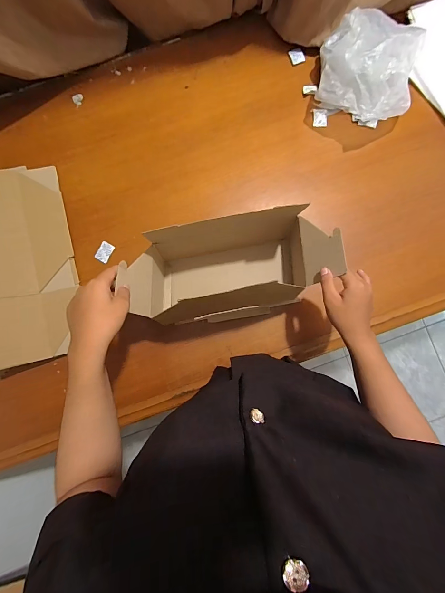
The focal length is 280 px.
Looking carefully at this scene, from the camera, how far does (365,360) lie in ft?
1.324

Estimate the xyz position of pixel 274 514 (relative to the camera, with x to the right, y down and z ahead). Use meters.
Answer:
(0.033, 0.141, 0.182)

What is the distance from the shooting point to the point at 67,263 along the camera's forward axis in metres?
0.589

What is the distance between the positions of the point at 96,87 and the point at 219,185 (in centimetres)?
36.0

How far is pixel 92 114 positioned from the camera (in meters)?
0.627

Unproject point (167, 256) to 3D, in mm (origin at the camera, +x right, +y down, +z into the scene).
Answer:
(-115, -84, 585)

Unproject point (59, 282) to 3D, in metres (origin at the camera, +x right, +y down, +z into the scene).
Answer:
(-0.342, -0.030, 0.587)

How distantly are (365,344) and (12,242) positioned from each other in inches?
26.80

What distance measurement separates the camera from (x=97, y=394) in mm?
347

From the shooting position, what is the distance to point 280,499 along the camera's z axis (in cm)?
19.0

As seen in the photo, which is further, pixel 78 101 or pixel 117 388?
pixel 78 101

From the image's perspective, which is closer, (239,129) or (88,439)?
(88,439)

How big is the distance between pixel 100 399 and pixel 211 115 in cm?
59.8

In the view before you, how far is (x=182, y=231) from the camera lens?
1.904ft

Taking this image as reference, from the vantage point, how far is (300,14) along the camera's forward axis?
0.554 meters

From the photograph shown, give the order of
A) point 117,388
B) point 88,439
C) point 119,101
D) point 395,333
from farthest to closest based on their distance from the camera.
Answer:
point 395,333 → point 119,101 → point 117,388 → point 88,439

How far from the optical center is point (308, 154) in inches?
24.00

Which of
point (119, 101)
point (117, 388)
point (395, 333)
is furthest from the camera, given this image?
point (395, 333)

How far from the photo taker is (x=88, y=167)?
0.613m

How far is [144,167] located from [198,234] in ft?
0.624

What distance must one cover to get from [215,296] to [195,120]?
1.271 ft

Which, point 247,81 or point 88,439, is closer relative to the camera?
point 88,439

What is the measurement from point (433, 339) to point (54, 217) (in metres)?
1.560
